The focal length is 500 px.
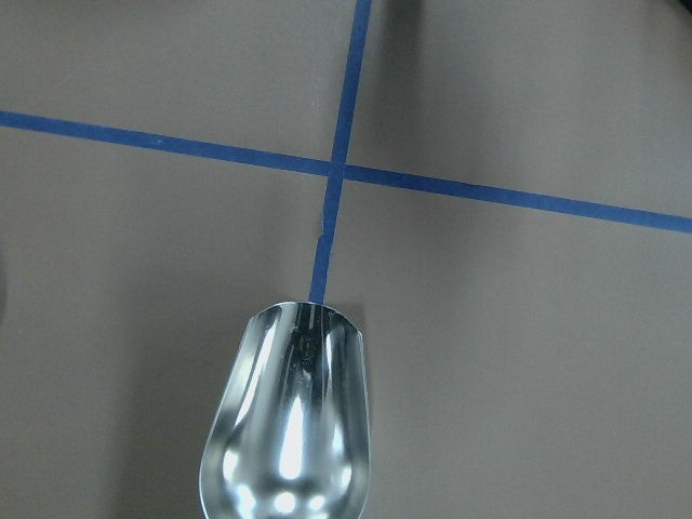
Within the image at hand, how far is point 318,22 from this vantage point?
33.4 centimetres

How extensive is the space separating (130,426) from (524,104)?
33.5cm

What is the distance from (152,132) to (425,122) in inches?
7.10

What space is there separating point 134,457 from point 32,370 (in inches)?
3.42

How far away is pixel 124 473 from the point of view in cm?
32.2

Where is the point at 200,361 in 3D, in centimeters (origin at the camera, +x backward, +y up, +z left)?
(-32.5, -6.8, 9.5)

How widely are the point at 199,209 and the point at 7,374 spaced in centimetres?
16.4

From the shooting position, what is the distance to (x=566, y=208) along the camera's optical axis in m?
0.333

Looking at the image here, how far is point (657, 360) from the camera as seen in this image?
332 millimetres

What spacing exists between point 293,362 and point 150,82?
0.206 m

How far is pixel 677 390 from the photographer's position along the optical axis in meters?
0.331

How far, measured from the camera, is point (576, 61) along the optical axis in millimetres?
337

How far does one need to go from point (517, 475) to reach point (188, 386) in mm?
222

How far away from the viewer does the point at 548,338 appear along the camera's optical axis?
0.330 metres

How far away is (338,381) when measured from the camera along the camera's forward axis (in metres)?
0.309

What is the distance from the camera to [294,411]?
302mm

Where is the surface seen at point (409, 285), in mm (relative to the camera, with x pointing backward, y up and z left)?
(-330, -19, -41)

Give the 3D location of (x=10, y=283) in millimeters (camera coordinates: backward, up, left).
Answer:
(-324, -17, 219)
